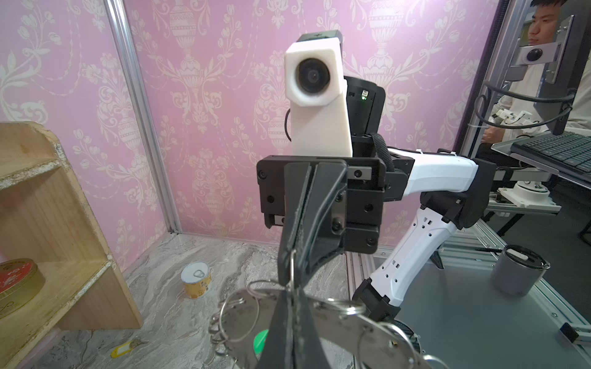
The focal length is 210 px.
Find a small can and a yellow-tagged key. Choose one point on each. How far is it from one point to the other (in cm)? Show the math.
Small can: at (195, 274), depth ≈ 59.3 cm
Yellow-tagged key: at (128, 346), depth ≈ 49.0 cm
Offset in the image plane ≈ 16.1 cm
Depth offset = 59.3 − 49.0 = 10.3 cm
Total distance = √(offset in the image plane² + depth offset²) = √(16.1² + 10.3²) = 19.1 cm
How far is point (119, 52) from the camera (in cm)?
62.1
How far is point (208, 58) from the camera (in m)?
0.62
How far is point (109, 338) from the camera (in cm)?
50.8
